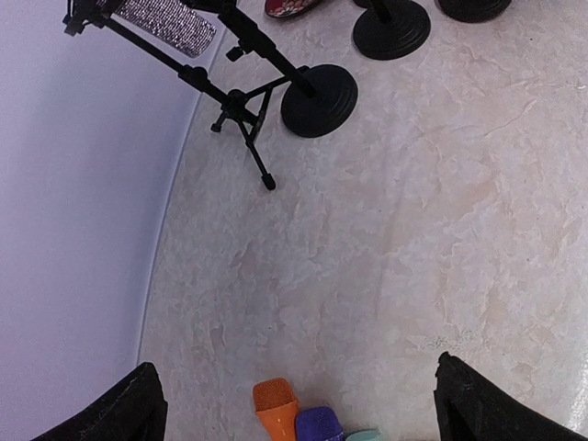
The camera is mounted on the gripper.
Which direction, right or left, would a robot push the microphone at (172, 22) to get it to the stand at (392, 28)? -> right
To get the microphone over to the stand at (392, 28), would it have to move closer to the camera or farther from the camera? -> farther
